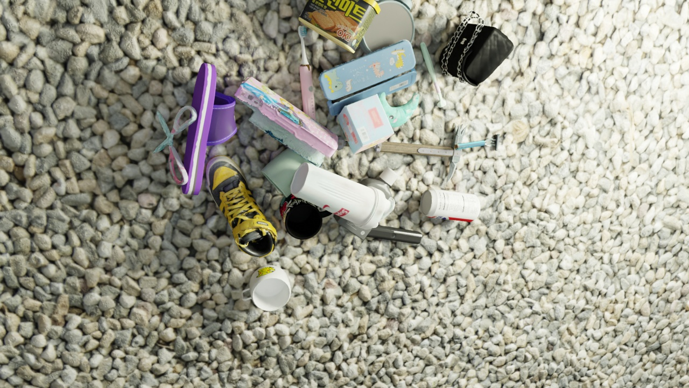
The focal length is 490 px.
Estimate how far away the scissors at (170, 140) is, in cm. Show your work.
Opposite edges: (189, 105), (178, 184)
Actual size across the line of sight ≈ 15.8 cm
Apparent size = √((189 - 178)² + (184 - 105)²) = 80 px
Distance = focal length × actual size / apparent size = 490 × 15.8 / 80 = 96.8 cm
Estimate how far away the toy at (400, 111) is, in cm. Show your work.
Opposite edges: (379, 98), (420, 98)
Actual size across the line of sight ≈ 9.1 cm
Apparent size = 420 - 379 = 41 px
Distance = focal length × actual size / apparent size = 490 × 9.1 / 41 = 108.8 cm
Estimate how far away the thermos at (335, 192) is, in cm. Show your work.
Opposite edges: (293, 175), (386, 216)
Actual size across the line of sight ≈ 21.7 cm
Apparent size = √((386 - 293)² + (216 - 175)²) = 102 px
Distance = focal length × actual size / apparent size = 490 × 21.7 / 102 = 104.2 cm
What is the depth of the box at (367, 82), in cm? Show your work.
Opposite edges: (324, 95), (415, 59)
Actual size across the line of sight ≈ 20.9 cm
Apparent size = √((415 - 324)² + (95 - 59)²) = 98 px
Distance = focal length × actual size / apparent size = 490 × 20.9 / 98 = 104.5 cm
